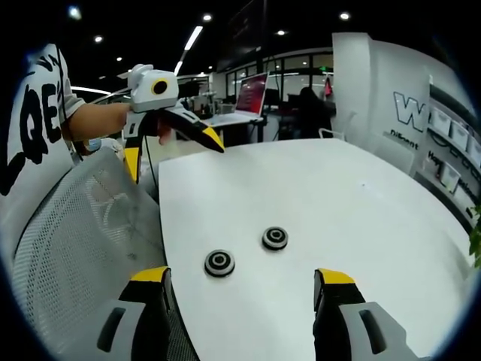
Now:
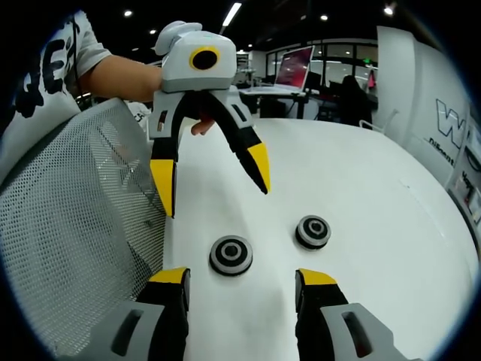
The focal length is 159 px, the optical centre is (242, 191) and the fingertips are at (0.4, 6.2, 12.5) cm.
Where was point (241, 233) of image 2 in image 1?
[223, 247]
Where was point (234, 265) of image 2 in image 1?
[223, 268]
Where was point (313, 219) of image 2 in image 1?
[273, 230]
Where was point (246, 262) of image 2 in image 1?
[230, 266]
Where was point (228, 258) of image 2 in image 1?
[218, 264]
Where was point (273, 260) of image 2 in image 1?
[249, 262]
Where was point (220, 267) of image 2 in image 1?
[213, 271]
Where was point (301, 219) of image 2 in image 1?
[264, 231]
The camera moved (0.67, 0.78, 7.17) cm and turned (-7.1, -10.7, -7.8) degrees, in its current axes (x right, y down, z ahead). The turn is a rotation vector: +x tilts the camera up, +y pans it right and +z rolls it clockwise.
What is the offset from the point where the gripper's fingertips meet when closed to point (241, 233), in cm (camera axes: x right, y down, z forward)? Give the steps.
Same point in image 1: (223, 247)
Lens distortion: small
With the camera's turn undone = (223, 247) rotated by (7.1, 10.7, 7.8) degrees = (247, 224)
Shift in y = 224 - 233 = -9 px, too small to triangulate
Depth ≈ 18.2 cm
Right of the camera = (x - centre x) * depth / focal length = (241 - 242) * 18.2 / 159 = -0.1 cm
Down from the camera = (y - centre y) * depth / focal length = (233 - 191) * 18.2 / 159 = 4.8 cm
From the fingertips = (right, down, depth) - fingertips = (-0.1, 4.8, 18.2) - (0.4, 6.2, 12.5) = (-0.5, -1.4, 5.7) cm
If I closed now, would that point be between the fingertips? no
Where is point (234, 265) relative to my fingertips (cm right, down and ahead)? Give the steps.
Same point in image 1: (223, 268)
Lens distortion: too large to triangulate
Depth ≈ 13.5 cm
Right of the camera ≈ -0.7 cm
Down from the camera ≈ 6.8 cm
From the fingertips = (right, down, depth) - fingertips = (-0.7, 6.8, 13.5) - (0.4, 6.2, 12.5) = (-1.1, 0.6, 1.0) cm
If I closed now, would that point be between the fingertips? maybe
